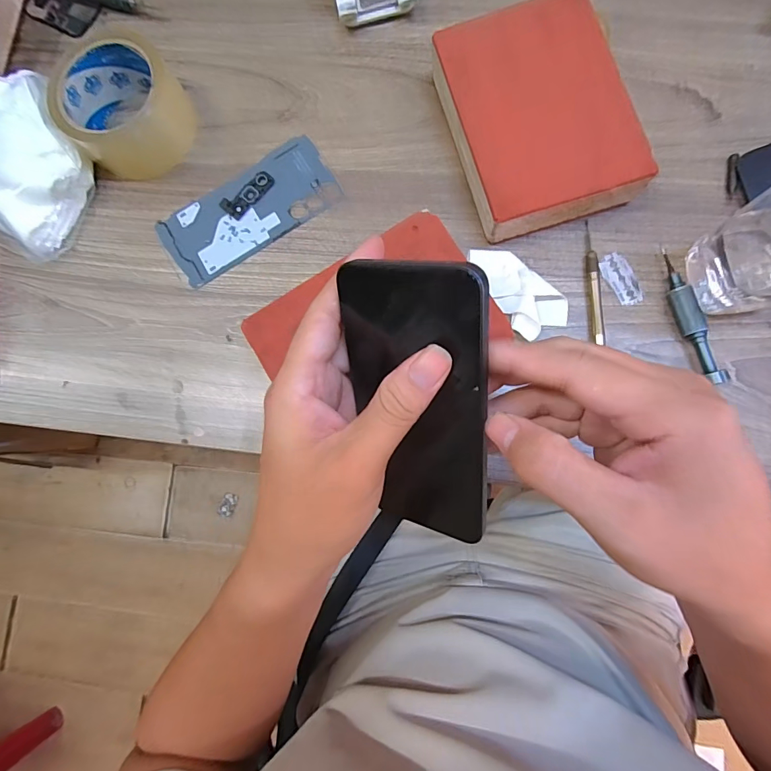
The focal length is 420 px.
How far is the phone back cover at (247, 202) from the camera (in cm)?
35.2
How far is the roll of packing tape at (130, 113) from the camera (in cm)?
35.0
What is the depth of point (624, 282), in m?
0.311
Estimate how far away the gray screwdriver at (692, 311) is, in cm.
29.9
